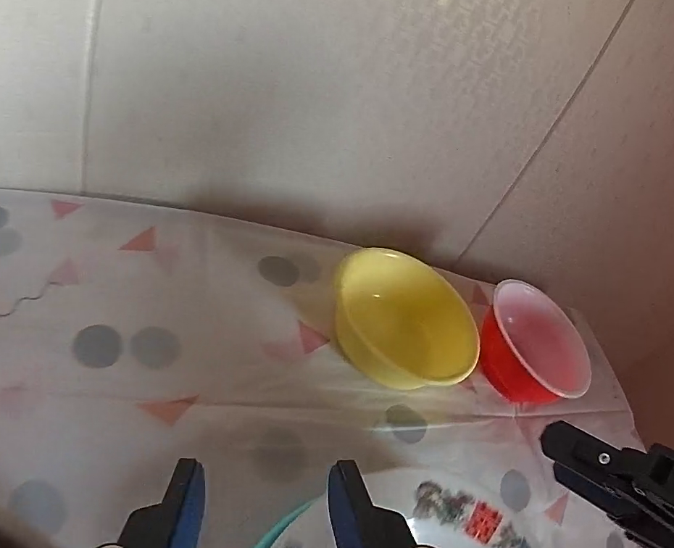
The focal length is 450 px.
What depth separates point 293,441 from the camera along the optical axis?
0.794 feet

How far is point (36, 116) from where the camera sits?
25.9cm

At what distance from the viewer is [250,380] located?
0.26 m

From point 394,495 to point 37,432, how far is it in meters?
0.19

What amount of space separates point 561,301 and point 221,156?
0.53 metres

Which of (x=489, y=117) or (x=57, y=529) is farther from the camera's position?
(x=489, y=117)

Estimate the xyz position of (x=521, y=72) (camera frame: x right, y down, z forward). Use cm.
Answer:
(16.4, -17.9, 33.7)

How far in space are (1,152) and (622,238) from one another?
713 millimetres

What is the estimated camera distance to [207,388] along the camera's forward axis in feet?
0.80

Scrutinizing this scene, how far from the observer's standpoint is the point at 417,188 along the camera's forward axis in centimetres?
41.2

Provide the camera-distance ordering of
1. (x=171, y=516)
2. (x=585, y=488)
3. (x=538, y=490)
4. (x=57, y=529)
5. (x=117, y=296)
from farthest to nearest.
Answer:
(x=538, y=490) → (x=117, y=296) → (x=585, y=488) → (x=57, y=529) → (x=171, y=516)

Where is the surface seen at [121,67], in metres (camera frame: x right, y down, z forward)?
(-0.139, -0.151, 0.259)

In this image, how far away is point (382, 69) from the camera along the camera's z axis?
1.035 feet

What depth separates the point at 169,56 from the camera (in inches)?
10.50

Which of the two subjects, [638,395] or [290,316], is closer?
[290,316]

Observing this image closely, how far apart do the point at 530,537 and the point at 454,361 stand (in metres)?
0.13

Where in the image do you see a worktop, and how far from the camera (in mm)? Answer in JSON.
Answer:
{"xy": [136, 399], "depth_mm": 219}

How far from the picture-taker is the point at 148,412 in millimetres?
217
